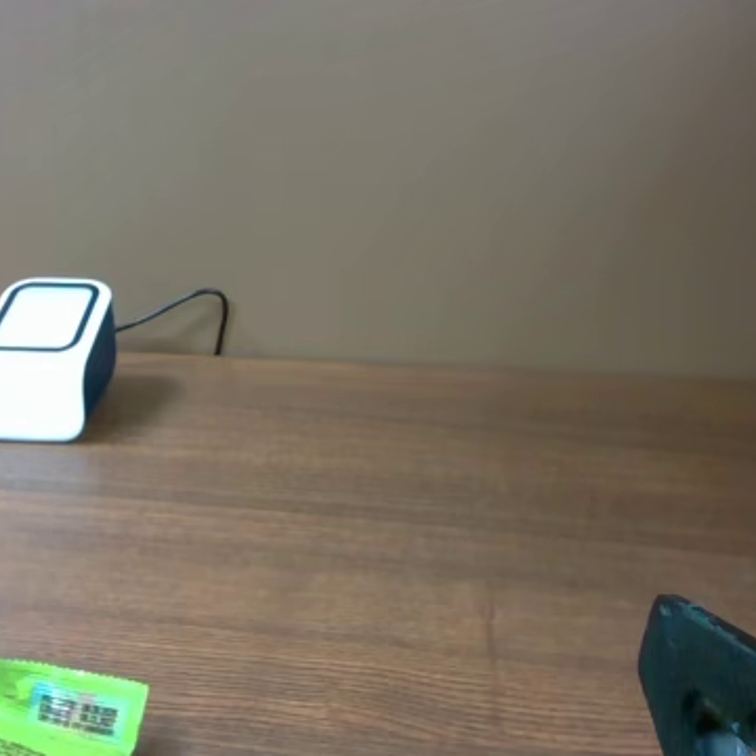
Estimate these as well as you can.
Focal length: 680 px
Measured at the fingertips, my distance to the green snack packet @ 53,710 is 8.8 inches.
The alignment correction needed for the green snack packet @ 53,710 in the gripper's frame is 4.1 inches left and 6.3 inches down.
